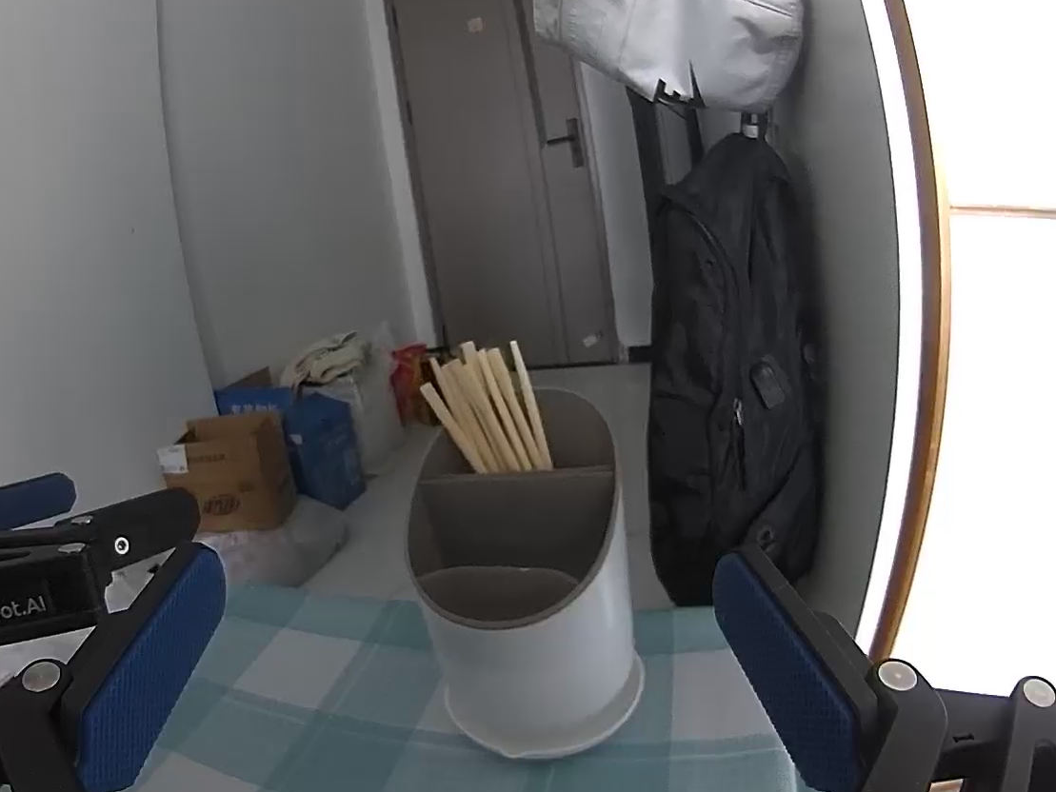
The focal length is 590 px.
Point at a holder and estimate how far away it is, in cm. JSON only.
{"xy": [533, 660], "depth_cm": 24.1}
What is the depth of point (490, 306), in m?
2.69
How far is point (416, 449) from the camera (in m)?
1.89
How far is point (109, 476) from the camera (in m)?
1.09
